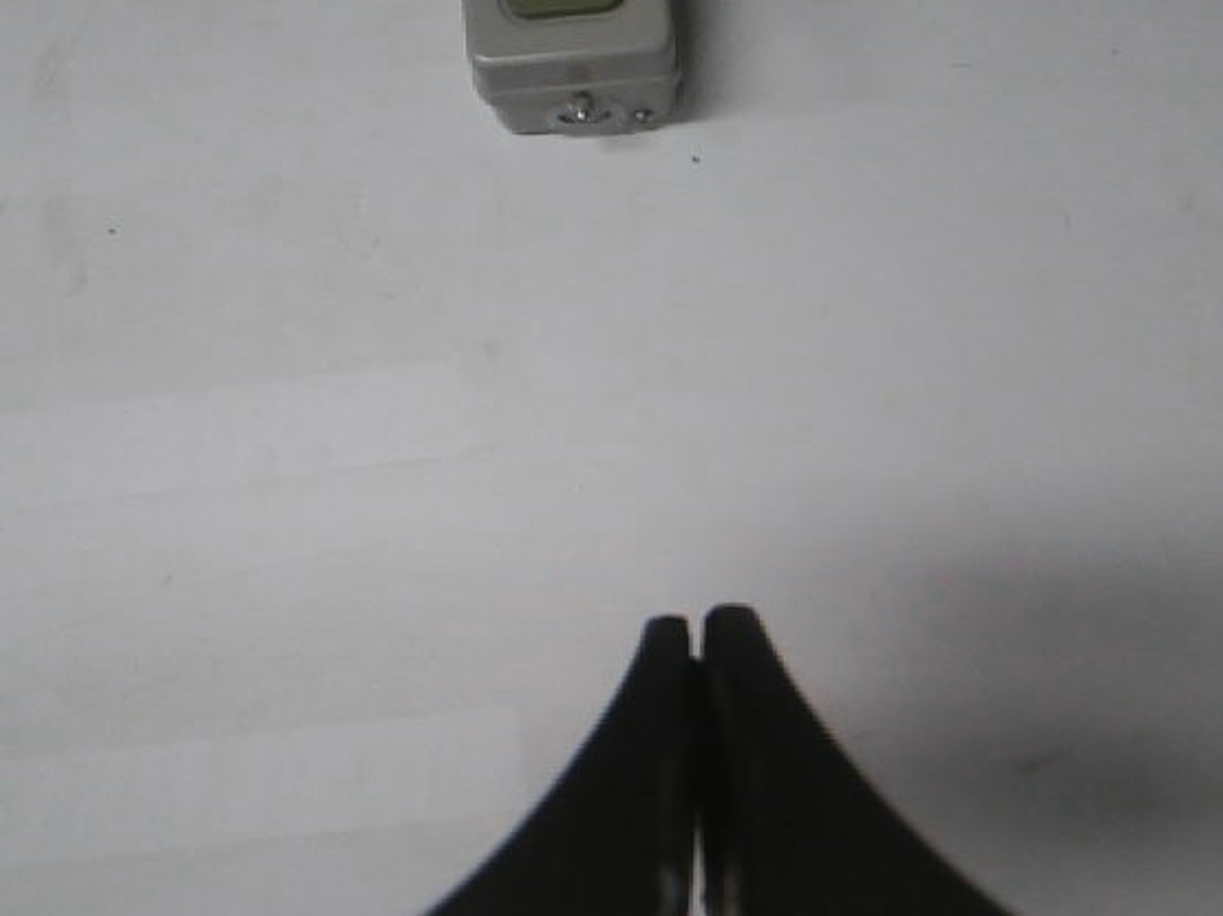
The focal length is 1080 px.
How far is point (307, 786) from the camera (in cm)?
31.5
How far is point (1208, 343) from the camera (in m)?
0.332
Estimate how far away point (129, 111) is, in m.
0.345
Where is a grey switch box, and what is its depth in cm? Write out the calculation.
Pixel: (570, 38)
Edge pixels: (467, 22), (669, 1)
Apparent size = sqrt((669 - 467)**2 + (22 - 1)**2) = 203 px
True size ~ 5.5 cm
Depth = focal length * true size / apparent size = 1080 * 5.5 / 203 = 29.3 cm
